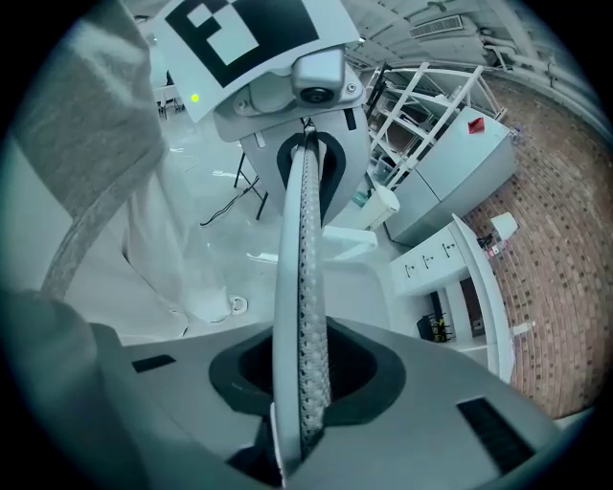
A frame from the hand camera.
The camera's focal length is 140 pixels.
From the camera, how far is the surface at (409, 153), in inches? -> 71.8 inches
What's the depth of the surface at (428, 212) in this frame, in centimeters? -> 108.5 centimeters
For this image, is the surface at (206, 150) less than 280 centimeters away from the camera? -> yes
